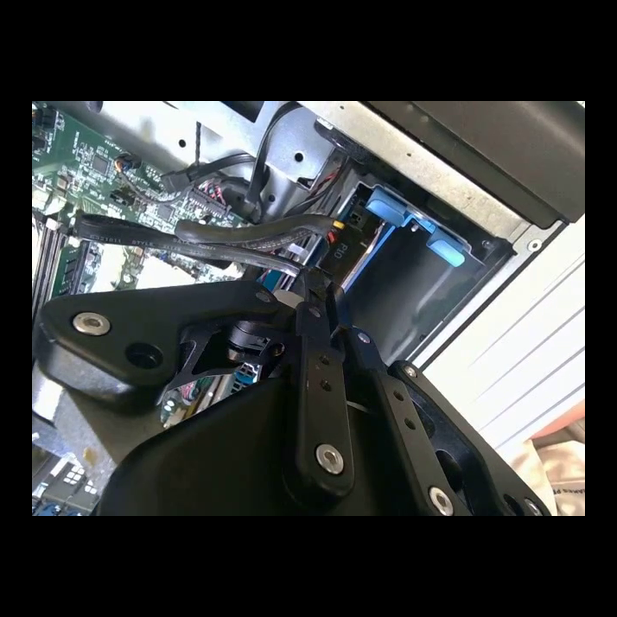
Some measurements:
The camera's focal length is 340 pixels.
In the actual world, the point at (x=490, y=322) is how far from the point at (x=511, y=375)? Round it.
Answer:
Estimated: 8 cm.
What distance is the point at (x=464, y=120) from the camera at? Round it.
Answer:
The camera is 11 cm from the point at (x=464, y=120).
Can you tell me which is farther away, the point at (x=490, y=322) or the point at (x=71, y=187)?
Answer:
The point at (x=490, y=322) is the more distant one.
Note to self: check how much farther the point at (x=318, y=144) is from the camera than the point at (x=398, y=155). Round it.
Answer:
Around 6 cm deeper.
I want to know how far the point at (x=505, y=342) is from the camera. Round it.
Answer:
Somewhere near 35 cm.
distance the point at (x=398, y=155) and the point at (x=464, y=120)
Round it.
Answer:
Around 2 cm.
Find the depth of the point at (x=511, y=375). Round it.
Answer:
Somewhere near 37 cm.
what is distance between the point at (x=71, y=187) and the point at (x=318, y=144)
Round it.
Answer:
22 cm or so.
